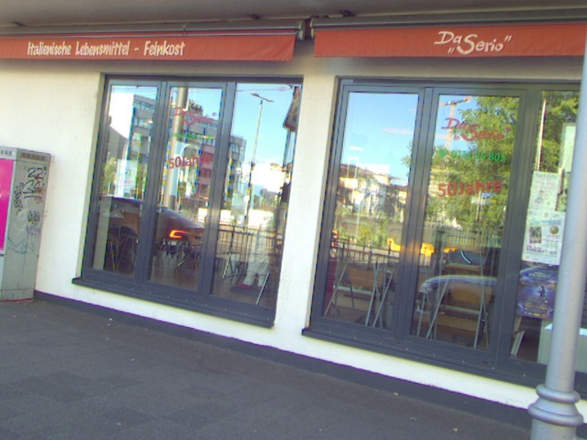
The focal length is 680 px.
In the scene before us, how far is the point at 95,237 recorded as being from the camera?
7.86m

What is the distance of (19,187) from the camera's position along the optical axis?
25.4 feet

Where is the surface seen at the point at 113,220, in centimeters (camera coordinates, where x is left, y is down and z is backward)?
(239, 0, -892)

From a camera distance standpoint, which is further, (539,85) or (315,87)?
(315,87)

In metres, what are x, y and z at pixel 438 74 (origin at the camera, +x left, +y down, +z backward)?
(-1.26, -1.22, -5.97)

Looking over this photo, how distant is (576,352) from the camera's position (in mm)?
5505

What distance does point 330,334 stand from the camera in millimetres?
6408

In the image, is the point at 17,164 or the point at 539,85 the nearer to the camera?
the point at 539,85

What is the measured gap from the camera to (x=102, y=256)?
8.10 metres

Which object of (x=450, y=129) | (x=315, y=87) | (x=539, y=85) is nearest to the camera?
(x=539, y=85)

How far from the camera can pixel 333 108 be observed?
21.1 ft

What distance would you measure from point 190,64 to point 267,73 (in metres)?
0.95

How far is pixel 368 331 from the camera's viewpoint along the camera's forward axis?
6.21 metres

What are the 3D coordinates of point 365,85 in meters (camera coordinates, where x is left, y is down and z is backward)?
(-0.66, -1.20, -6.31)

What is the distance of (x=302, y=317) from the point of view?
21.2 feet

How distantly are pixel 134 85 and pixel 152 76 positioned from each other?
244 mm

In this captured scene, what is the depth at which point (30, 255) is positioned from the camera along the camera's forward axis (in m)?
7.99

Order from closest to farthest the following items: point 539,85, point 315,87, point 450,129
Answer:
point 539,85
point 450,129
point 315,87

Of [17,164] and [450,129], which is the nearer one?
[450,129]

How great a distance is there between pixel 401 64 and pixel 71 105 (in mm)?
4082

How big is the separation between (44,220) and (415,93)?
15.3 feet

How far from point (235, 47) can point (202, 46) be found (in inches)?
14.7

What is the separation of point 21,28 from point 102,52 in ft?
5.00
